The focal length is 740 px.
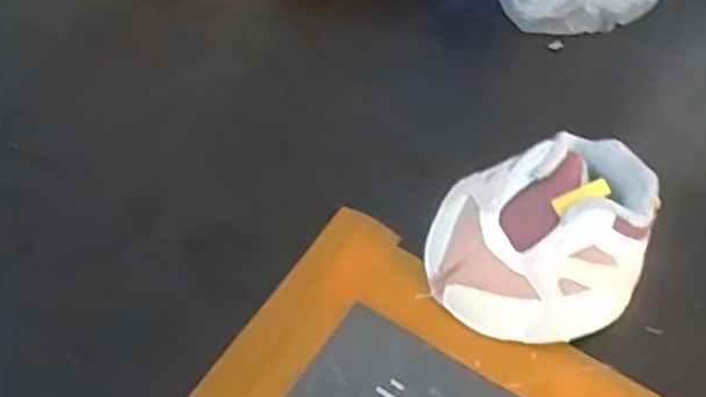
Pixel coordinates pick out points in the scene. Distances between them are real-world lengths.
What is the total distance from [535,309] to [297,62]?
1.145 ft

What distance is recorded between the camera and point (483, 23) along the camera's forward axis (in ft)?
2.187

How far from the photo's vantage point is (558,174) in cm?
40.6

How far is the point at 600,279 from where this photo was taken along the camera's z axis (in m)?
0.390

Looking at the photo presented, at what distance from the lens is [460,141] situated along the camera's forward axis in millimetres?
729

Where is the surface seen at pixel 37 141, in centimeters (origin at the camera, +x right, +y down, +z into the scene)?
(-21.2, -4.1, 53.0)

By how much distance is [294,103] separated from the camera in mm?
670

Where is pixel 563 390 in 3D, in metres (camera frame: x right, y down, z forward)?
(0.111, 0.099, 0.384)

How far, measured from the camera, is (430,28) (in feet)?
2.266

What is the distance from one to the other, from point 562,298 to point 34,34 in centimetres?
44.3

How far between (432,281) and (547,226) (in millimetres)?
72

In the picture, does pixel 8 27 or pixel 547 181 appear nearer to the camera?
pixel 547 181

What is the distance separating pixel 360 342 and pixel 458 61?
37.3 cm

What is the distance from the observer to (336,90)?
681 mm

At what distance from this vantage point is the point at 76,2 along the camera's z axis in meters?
0.593

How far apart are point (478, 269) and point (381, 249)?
2.46 inches

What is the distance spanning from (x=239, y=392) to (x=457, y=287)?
12.6 cm

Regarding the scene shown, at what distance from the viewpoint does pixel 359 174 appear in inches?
28.13

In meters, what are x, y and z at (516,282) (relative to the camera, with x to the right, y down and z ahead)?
(0.090, 0.044, 0.398)
